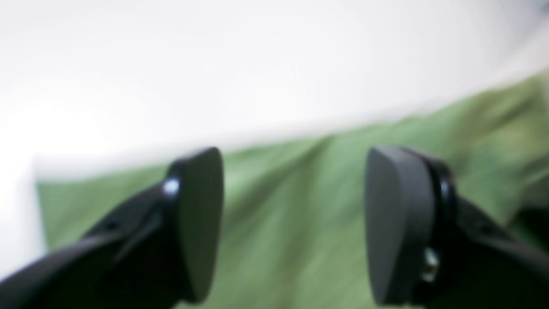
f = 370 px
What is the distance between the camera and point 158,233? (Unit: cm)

8 centimetres

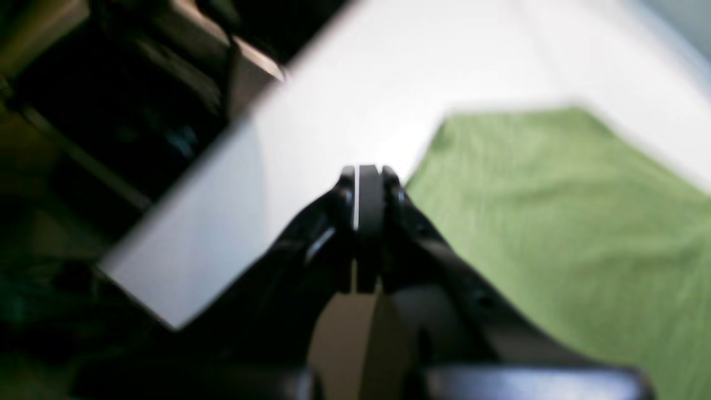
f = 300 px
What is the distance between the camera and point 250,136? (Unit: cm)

34 centimetres

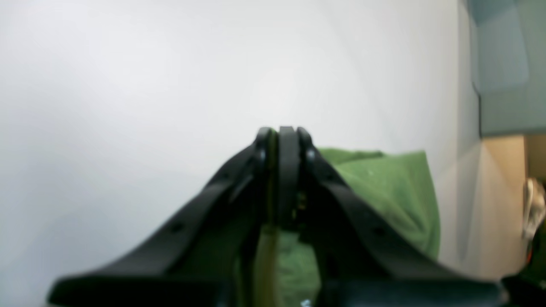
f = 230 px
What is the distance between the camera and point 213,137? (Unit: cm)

15 centimetres

